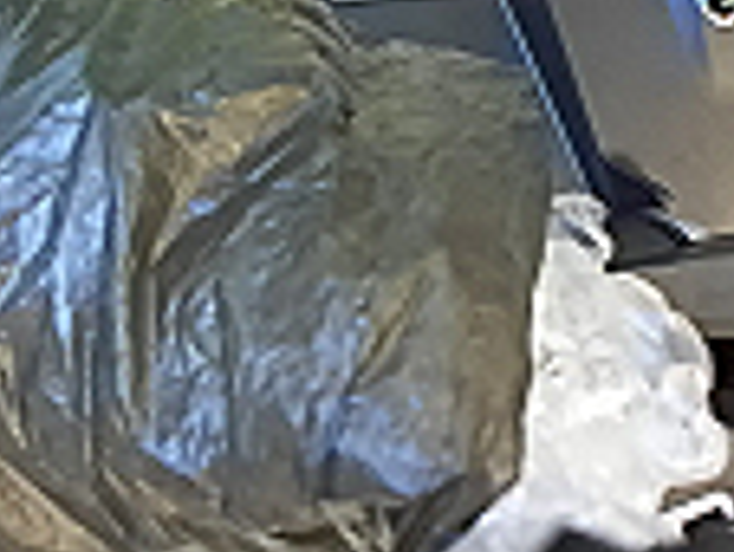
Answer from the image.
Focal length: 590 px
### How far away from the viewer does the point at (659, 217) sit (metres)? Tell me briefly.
The distance from the camera to the point at (659, 217) is 0.488 m.

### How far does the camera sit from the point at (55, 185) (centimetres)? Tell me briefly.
In camera coordinates, the point at (55, 185) has a depth of 13.2 cm.

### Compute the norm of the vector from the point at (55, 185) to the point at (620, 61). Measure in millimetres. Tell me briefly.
The point at (620, 61) lies at a distance from the point at (55, 185) of about 513 mm.

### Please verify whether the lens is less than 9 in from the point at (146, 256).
Yes

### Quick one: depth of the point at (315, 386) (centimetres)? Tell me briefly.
The range from the camera to the point at (315, 386) is 12.8 cm.

